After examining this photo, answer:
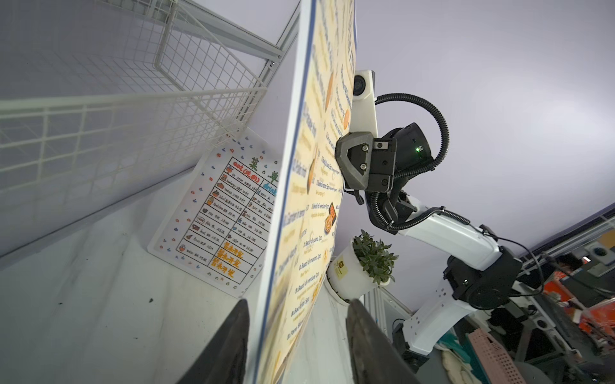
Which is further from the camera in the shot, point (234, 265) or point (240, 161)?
point (234, 265)

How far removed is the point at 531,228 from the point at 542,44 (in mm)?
500

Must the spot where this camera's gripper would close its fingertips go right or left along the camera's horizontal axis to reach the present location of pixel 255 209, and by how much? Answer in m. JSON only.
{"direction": "left", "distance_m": 0.096}

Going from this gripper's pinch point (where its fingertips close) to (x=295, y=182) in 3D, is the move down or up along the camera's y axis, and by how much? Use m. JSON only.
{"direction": "up", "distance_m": 0.053}

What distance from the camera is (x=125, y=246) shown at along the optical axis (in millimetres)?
417

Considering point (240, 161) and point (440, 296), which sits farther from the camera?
point (440, 296)

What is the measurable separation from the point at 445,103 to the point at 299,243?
0.70 metres

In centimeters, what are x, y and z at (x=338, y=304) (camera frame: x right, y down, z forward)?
(11.4, 34.4, 68.2)

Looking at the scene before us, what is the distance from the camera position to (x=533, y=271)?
701 mm

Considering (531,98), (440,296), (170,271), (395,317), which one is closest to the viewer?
(170,271)

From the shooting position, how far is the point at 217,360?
0.06m

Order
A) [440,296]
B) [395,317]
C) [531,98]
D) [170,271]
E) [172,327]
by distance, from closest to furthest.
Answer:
1. [172,327]
2. [170,271]
3. [440,296]
4. [531,98]
5. [395,317]

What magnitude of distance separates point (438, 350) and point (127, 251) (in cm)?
109.1

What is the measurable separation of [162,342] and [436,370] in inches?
35.11

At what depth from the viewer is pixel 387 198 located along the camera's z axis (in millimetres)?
342

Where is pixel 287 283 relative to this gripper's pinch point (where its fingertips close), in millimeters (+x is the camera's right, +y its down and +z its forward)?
(-7, -12, -1)

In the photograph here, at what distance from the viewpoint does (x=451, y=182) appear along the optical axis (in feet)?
2.27

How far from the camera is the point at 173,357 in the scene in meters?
0.35

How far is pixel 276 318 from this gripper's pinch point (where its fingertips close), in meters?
0.01

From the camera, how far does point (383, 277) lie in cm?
62.8

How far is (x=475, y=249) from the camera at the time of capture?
38.6 cm

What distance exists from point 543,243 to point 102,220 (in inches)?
47.42

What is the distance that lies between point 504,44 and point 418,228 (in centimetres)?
53.7

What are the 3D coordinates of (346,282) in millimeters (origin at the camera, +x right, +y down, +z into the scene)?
(135, 275, 673)

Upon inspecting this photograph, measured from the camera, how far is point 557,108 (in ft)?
1.85

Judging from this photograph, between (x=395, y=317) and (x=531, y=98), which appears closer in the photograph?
(x=531, y=98)

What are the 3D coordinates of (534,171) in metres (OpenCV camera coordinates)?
(0.677, -0.049, 0.626)
